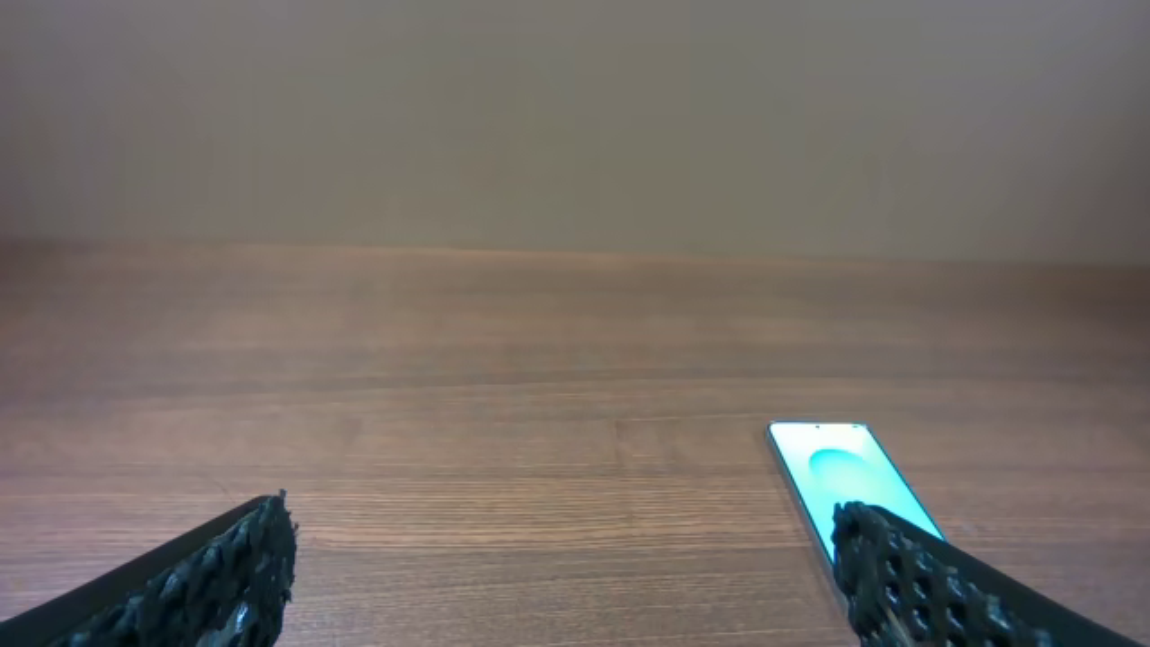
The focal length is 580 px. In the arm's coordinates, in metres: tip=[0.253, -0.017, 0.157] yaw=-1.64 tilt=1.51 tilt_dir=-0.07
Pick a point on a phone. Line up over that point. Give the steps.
Phone: at (840, 468)
Where the gripper would land: below the picture
Gap right in the picture ≈ 0.172 m
Gap up in the picture ≈ 0.199 m
Picture right, in the arm's axes = (cos(yaw), sin(yaw)) = (cos(-1.64), sin(-1.64)) = (-0.069, -0.998)
Picture up, in the arm's axes = (-sin(yaw), cos(yaw)) = (0.998, -0.069)
Move = gap right × picture right + gap up × picture up = 0.172 × (-0.069, -0.998) + 0.199 × (0.998, -0.069) = (0.187, -0.185) m
Target = tip + move = (0.253, -0.017) + (0.187, -0.185) = (0.440, -0.202) m
Length of the move = √(0.187² + (-0.185)²) = 0.263 m
Lined up before the move (within 0.02 m)? 0.263 ≥ 0.02, so no
